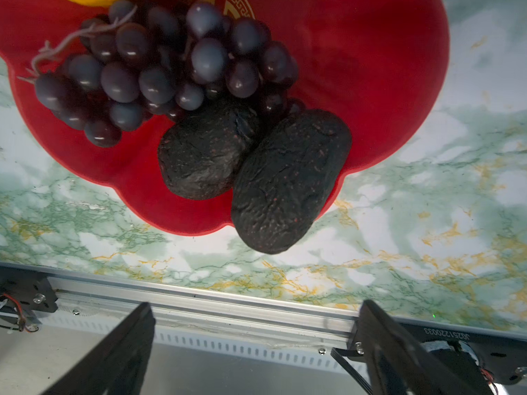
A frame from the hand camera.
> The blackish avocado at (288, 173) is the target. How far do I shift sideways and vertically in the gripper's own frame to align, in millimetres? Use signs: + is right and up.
[19, 38]
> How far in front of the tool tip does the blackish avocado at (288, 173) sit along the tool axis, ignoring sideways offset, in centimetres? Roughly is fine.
5
